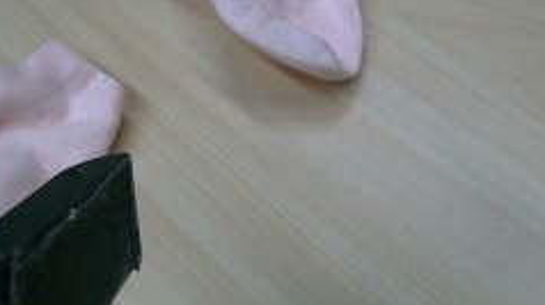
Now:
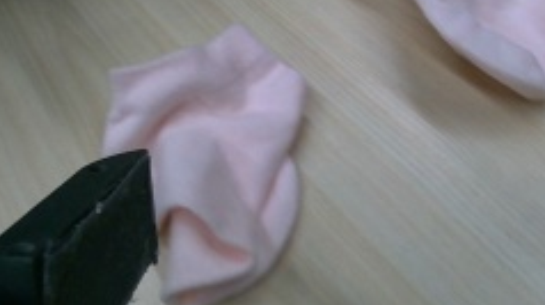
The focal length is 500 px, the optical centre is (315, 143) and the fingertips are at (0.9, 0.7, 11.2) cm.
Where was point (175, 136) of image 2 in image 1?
out of view
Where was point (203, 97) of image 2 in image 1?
[21, 112]
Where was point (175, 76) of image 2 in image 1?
out of view
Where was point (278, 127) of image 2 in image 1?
[94, 132]
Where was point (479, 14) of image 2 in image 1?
[287, 8]
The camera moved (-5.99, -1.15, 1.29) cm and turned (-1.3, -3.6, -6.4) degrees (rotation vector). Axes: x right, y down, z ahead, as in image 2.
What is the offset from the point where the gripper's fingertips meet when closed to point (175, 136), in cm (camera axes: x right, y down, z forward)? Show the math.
Same point in image 1: out of view, so can't triangulate
Depth by eye ≈ 17.9 cm
Right of the camera = (x - centre x) * depth / focal length = (175 - 315) * 17.9 / 500 = -5.0 cm
Down from the camera = (y - centre y) * depth / focal length = (136 - 143) * 17.9 / 500 = -0.3 cm
From the fingertips = (right, down, depth) - fingertips = (-5.0, -0.3, 17.9) - (0.9, 0.7, 11.2) = (-5.9, -1.0, 6.7) cm
Between the fingers? no
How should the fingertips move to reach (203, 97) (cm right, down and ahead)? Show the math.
Same point in image 1: (21, 112)
Lens distortion: small
Corrected for the turn = (21, 112) rotated by (1.3, 3.6, 6.4) degrees = (67, 72)
Parallax in x = 67 - 203 = -136 px
Pixels from centre = 67 - 315 = -248 px
Depth = (focal length * move right - pixels from centre * move ahead) / parallax = (500 * (-5.99) - (-248) * 1.29) / (-136) = (-2995 - (-319.92)) / (-136) = -2675.08 / (-136) = 19.7 cm
Right of the camera = (x - centre x) * depth / focal length = (203 - 315) * 19.7 / 500 = -4.4 cm
Down from the camera = (y - centre y) * depth / focal length = (97 - 143) * 19.7 / 500 = -1.8 cm
From the fingertips = (right, down, depth) - fingertips = (-4.4, -1.8, 19.7) - (0.9, 0.7, 11.2) = (-5.3, -2.5, 8.5) cm
Between the fingers? no
